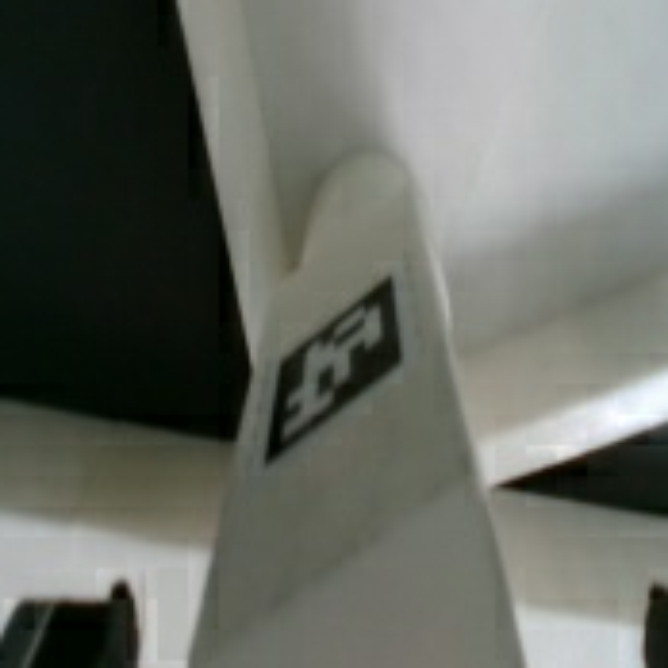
### How far does the camera sit from pixel x=1, y=224?
15.4 centimetres.

### What is the depth value of pixel x=97, y=193?
15.1 centimetres.

### is pixel x=516, y=397 closer than 10 centimetres to the camera
Reply YES or NO.
NO.

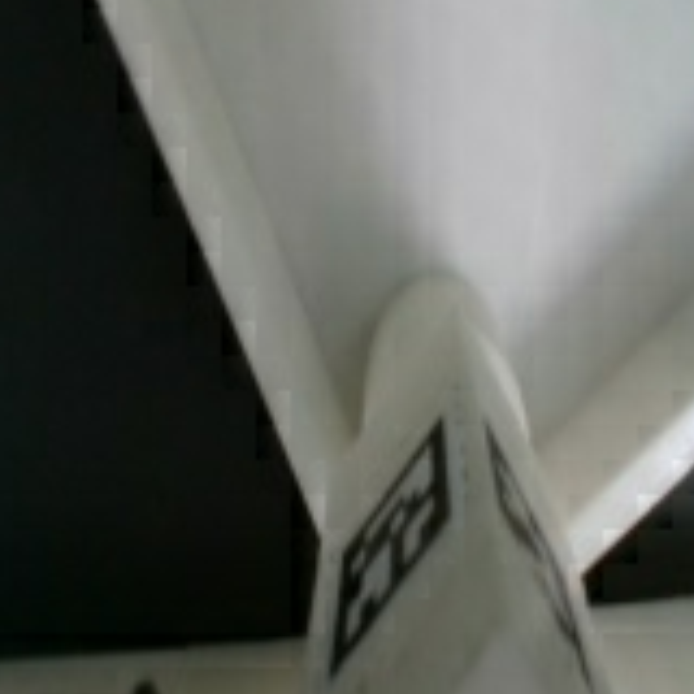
### How far does the camera sit from pixel x=618, y=58?
14.3 centimetres.

### What is the depth value of pixel x=227, y=6?
14.7 centimetres.

### is pixel x=240, y=661 closer than 30 centimetres to the camera
Reply YES or NO.
YES.

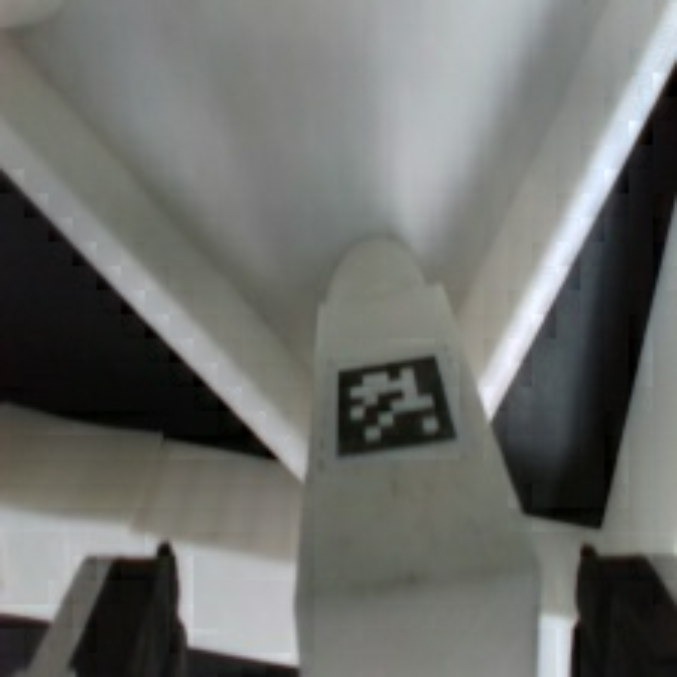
### How far does the camera sit from pixel x=433, y=572?
6.5 centimetres.

### What is the depth value of pixel x=630, y=37?
12.1 centimetres.

### is pixel x=379, y=143 closer than 20 centimetres to the camera
Reply YES or NO.
YES.

